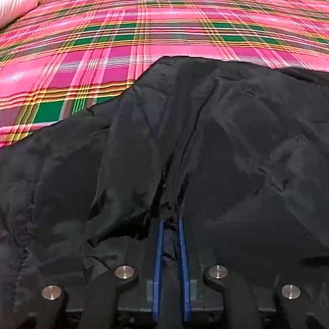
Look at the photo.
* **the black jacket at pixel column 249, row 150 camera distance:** 0.134 meters
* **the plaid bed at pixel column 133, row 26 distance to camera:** 0.419 meters
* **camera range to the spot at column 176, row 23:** 0.429 meters
